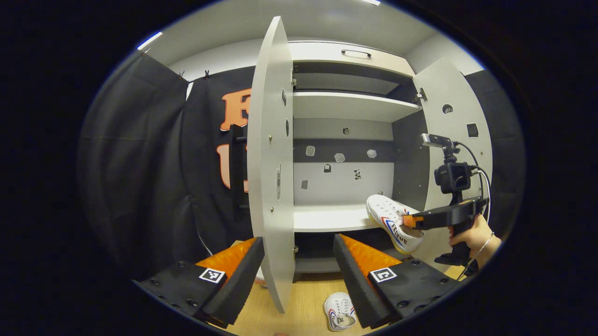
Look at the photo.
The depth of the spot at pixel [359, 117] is 0.590 m.
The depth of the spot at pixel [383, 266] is 0.073 m.
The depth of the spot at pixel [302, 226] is 0.416 m.
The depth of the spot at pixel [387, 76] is 0.409 m.
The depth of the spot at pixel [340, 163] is 0.631 m.
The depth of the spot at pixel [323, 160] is 0.632 m.
